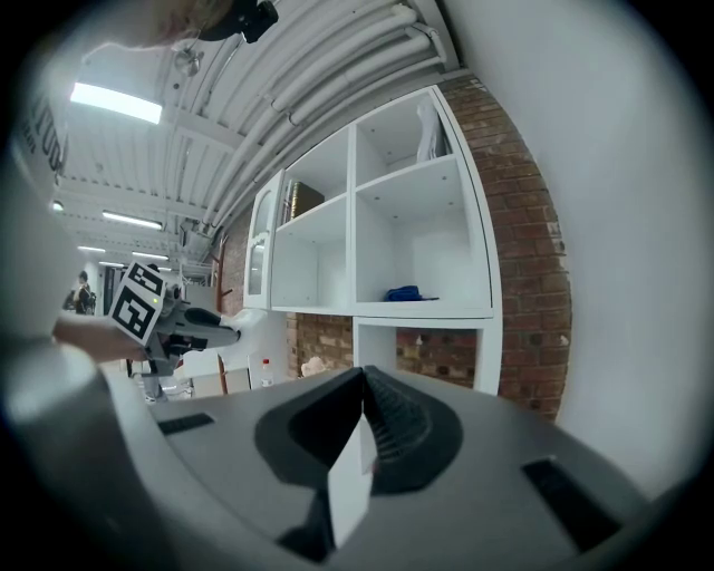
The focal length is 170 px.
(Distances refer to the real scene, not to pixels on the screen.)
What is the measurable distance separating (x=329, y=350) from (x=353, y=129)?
0.97 meters

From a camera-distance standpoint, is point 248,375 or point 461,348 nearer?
point 461,348

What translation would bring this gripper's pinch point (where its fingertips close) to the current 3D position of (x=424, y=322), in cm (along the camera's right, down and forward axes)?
(12.4, 1.8, 19.1)

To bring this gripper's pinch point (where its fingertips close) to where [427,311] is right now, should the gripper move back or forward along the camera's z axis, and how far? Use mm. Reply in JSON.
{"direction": "forward", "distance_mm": 188}

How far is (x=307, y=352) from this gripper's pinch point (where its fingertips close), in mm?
971

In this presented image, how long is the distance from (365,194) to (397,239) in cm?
22.2

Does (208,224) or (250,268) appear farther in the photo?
(208,224)

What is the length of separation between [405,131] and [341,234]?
47.9 cm

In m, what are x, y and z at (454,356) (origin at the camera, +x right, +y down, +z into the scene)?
(0.326, 0.251, 0.520)

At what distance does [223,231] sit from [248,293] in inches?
121.10

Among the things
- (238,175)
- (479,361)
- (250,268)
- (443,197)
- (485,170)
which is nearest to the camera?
(479,361)

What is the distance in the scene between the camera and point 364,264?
0.42 m

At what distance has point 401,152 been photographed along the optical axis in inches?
22.63

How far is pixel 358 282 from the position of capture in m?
0.40

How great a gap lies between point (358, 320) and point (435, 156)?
0.42m

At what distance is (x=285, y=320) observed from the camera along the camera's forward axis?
954 mm

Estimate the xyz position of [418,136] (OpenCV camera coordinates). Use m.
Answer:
(0.214, -0.550, 0.488)

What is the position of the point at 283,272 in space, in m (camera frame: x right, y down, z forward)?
(-0.328, -0.050, 0.678)

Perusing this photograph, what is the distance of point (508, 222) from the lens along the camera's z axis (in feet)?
1.48

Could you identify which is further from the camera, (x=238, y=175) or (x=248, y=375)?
(x=238, y=175)

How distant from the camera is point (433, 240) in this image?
525 mm

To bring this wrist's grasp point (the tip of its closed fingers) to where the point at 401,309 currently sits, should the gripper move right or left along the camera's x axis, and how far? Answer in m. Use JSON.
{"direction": "right", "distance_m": 0.085}

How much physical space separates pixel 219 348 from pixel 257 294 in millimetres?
507

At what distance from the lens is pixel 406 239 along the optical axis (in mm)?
577

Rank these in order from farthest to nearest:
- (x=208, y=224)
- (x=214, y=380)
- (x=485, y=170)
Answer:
(x=208, y=224)
(x=214, y=380)
(x=485, y=170)

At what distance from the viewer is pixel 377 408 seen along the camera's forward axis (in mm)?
89

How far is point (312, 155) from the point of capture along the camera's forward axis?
0.60 meters
